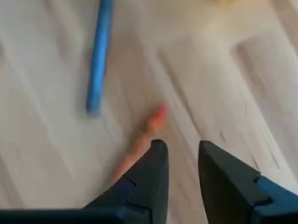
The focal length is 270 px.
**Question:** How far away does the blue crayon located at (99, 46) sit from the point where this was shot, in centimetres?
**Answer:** About 18.0 centimetres

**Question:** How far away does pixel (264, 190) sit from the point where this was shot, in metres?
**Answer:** About 0.065 metres

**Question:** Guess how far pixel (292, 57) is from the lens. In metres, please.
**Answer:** About 0.191 metres

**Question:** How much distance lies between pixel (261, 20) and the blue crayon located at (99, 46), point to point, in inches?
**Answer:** About 4.6 inches

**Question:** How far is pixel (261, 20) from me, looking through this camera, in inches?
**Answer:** About 7.5 inches

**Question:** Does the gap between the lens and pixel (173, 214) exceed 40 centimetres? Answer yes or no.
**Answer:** No

